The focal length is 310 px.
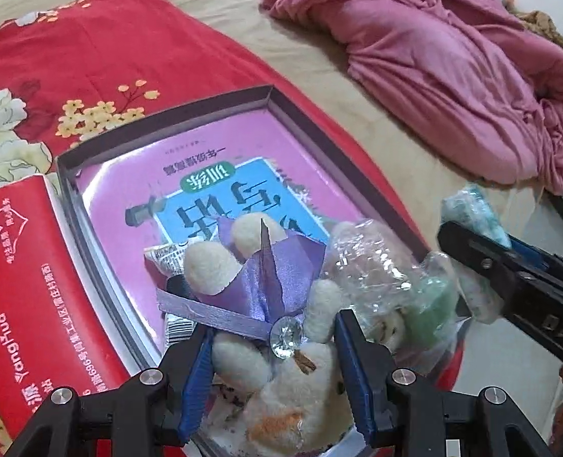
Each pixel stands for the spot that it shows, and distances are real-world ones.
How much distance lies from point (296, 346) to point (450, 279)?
9.6 centimetres

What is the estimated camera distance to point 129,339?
0.159m

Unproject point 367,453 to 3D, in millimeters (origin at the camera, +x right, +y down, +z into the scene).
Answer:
(55, 142, 156)

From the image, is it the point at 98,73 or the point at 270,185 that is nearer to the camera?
the point at 270,185

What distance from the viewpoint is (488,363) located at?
82.3 centimetres

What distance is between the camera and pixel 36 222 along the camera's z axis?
0.123m

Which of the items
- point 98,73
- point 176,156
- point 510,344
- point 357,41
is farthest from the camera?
point 510,344

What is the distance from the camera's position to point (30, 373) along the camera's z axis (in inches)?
3.47

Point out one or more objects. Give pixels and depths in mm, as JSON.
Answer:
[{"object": "blue panel", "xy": [211, 188], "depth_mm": 255}, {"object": "flat red cardboard box", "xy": [28, 289], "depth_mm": 106}]

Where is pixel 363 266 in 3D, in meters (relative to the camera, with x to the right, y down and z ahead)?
(0.033, 0.015, 0.124)

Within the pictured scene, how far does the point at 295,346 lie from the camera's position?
10.3 cm

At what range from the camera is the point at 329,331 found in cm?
10.9

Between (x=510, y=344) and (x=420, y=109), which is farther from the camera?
(x=510, y=344)

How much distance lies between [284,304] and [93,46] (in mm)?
437

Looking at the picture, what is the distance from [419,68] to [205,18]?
1.181 feet

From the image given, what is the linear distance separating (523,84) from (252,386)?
0.666m

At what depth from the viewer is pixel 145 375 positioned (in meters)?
0.074

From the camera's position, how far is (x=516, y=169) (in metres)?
0.398
